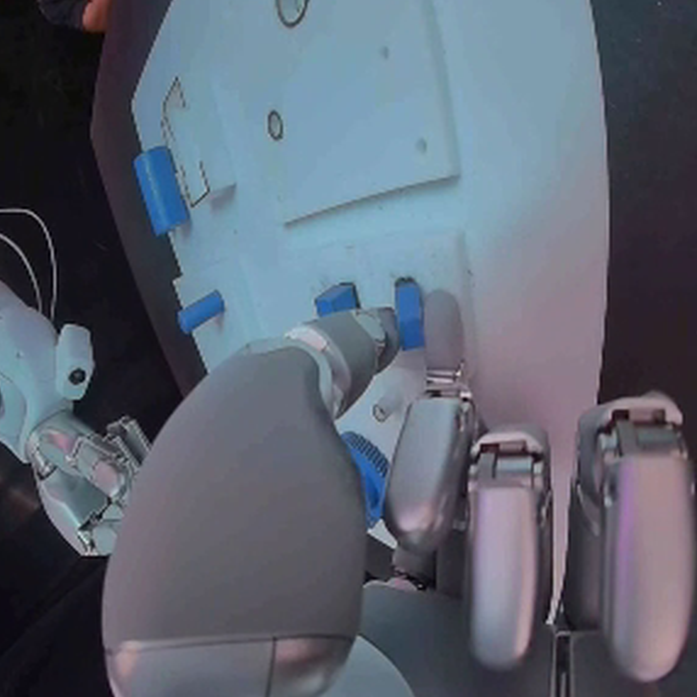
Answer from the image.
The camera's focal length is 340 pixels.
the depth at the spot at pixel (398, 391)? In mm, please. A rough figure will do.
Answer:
190
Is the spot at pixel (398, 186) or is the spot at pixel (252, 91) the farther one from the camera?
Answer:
spot at pixel (252, 91)
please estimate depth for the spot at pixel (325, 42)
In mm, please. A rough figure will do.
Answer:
129
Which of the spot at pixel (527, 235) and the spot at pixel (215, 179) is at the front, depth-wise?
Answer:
spot at pixel (527, 235)
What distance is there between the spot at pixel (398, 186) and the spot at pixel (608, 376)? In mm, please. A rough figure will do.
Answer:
110
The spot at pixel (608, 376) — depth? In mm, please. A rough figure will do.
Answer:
111
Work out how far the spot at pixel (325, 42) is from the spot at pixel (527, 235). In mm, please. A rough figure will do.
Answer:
111
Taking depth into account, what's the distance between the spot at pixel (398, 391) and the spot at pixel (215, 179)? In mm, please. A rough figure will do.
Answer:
161
